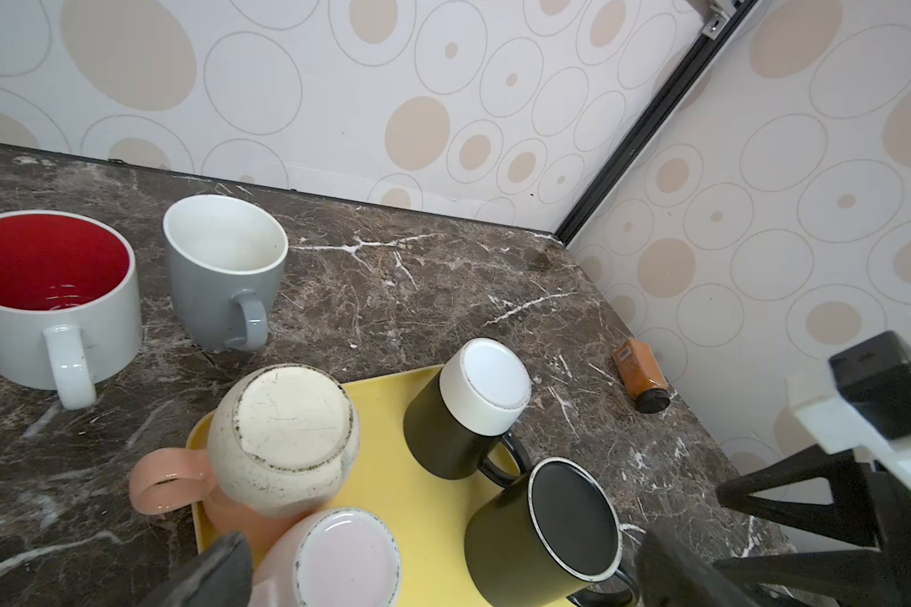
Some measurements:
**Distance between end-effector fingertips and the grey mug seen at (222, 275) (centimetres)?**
24.8 cm

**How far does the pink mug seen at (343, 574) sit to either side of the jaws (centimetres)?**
left 4.8 cm

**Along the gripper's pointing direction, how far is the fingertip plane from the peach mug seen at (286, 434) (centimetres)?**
11.6 cm

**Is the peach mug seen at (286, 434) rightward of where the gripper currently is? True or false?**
false

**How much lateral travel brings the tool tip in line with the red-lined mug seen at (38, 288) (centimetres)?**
left 28.4 cm

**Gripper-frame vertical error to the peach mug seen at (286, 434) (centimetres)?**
down 6.0 cm

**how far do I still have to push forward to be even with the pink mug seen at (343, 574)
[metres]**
0.057 m

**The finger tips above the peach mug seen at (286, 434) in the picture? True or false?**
false

